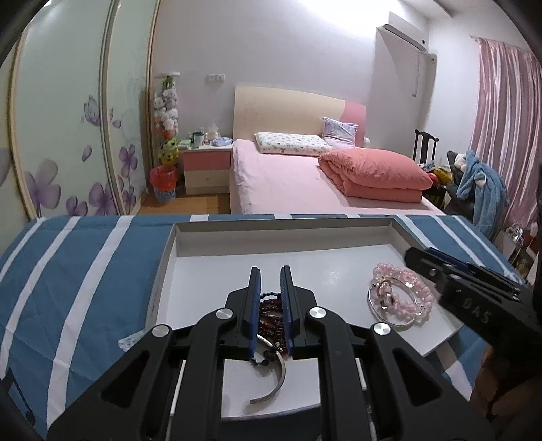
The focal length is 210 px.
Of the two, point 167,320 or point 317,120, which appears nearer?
point 167,320

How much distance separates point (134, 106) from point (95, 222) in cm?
168.7

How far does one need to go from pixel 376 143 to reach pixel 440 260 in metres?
2.755

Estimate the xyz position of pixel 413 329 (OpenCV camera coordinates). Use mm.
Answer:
(157, 120, 166)

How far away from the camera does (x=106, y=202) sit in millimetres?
1110

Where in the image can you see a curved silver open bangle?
(283, 370)

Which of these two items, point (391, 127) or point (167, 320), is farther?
point (391, 127)

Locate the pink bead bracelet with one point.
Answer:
(411,288)

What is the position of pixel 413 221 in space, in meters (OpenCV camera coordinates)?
(0.308, 0.002, 0.374)

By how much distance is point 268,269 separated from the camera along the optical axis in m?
0.236

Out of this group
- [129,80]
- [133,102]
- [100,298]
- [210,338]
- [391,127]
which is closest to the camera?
[210,338]

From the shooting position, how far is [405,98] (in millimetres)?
2050

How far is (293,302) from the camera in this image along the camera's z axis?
0.275 feet

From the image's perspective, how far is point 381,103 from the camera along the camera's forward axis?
6.775 ft

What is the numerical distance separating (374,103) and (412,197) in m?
1.579

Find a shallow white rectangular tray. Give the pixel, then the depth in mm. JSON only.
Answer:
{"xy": [176, 243], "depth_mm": 237}

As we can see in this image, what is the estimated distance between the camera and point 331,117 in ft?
6.596

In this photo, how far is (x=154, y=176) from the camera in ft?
5.376

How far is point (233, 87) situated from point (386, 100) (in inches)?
73.67

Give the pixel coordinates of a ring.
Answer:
(386, 285)

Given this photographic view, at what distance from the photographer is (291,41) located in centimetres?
155.8

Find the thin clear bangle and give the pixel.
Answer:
(393, 316)
